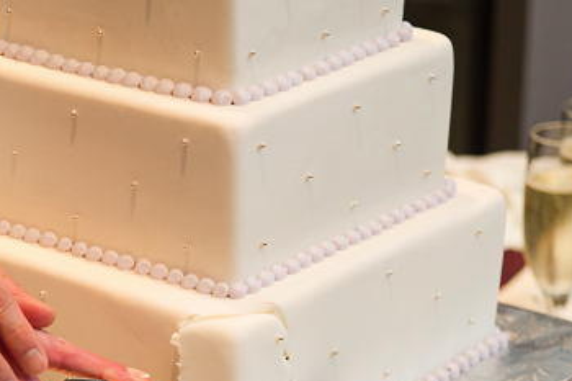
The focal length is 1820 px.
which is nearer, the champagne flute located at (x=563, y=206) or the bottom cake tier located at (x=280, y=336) bottom cake tier
